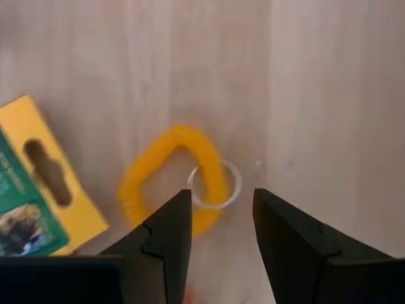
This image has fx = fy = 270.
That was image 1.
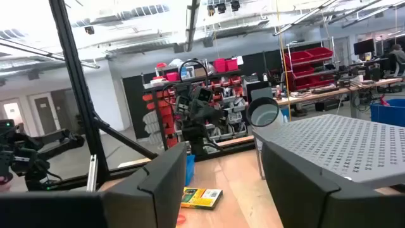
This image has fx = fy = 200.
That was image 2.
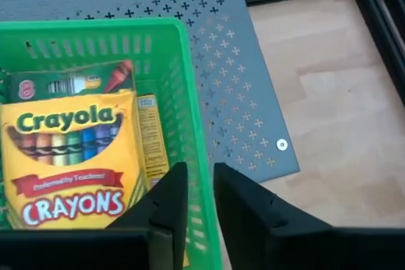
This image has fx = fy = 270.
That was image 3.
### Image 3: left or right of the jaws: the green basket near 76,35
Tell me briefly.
Looks like left.

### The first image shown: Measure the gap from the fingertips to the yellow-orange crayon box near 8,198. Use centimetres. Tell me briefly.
I'd put it at 9.1 cm.

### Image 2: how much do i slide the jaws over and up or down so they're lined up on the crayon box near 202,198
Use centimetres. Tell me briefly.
1.5 cm left and 30.5 cm down in the tool frame.

